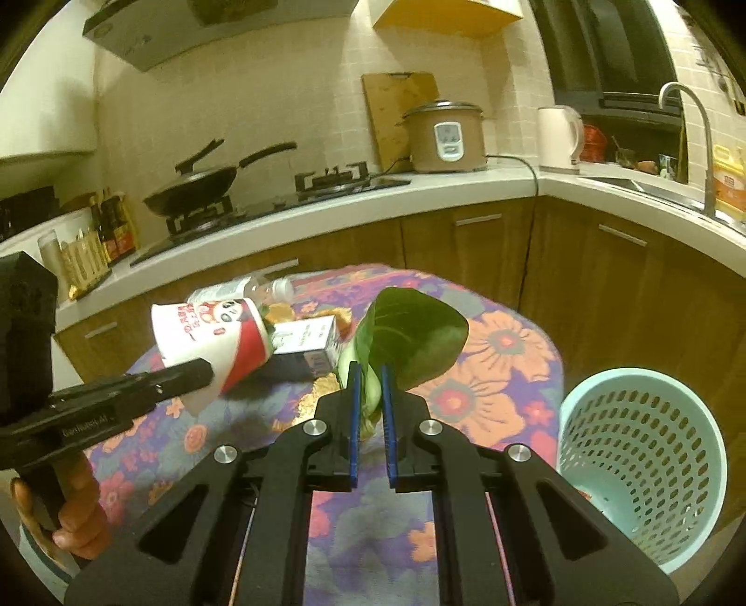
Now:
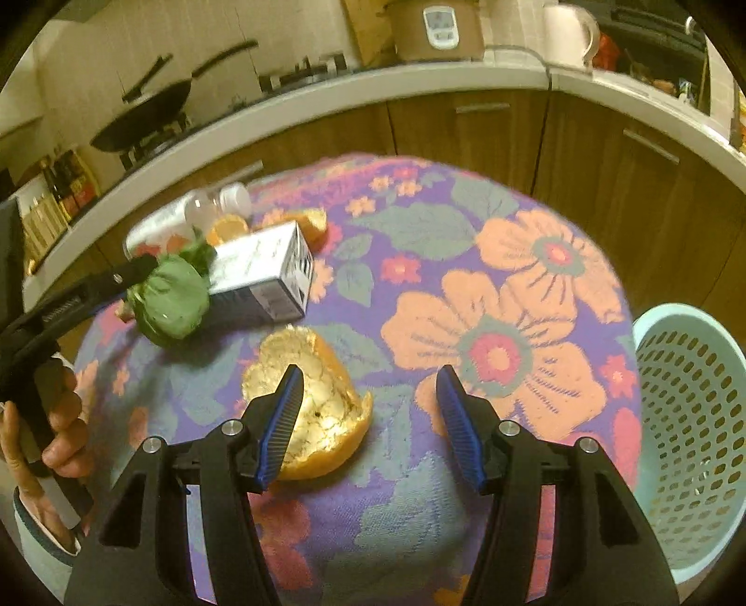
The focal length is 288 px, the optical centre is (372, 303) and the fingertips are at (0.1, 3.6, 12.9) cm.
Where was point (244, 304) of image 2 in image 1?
[296, 363]
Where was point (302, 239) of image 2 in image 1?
[336, 327]
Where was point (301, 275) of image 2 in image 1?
[335, 350]
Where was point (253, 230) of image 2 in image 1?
[301, 317]
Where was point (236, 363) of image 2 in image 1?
[285, 403]
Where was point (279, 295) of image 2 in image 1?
[323, 360]
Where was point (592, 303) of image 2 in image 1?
[524, 370]
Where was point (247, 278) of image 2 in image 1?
[301, 347]
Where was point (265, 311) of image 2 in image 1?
[310, 370]
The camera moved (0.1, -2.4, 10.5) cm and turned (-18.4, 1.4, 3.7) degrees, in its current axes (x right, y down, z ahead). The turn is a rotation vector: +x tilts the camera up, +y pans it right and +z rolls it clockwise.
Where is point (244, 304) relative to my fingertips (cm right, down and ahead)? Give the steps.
In image 1: (296, 363)
Lens distortion: too large to triangulate
Depth ~ 16.8 cm
Right of the camera ~ -8.1 cm
Down from the camera ~ 0.1 cm
From the fingertips = (right, down, depth) - fingertips = (-8.1, 0.1, 16.8) - (0.1, 3.6, 12.9) = (-8.2, -3.5, 3.9) cm
If I closed now, would that point be between the fingertips? no
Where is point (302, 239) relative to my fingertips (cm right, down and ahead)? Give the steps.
In image 1: (336, 327)
Lens distortion: too large to triangulate
Depth ~ 19.3 cm
Right of the camera ~ -4.9 cm
Down from the camera ~ -4.5 cm
From the fingertips = (right, down, depth) - fingertips = (-4.9, -4.5, 19.3) - (0.1, 3.6, 12.9) = (-5.0, -8.1, 6.4) cm
If I closed now, would that point be between the fingertips? no
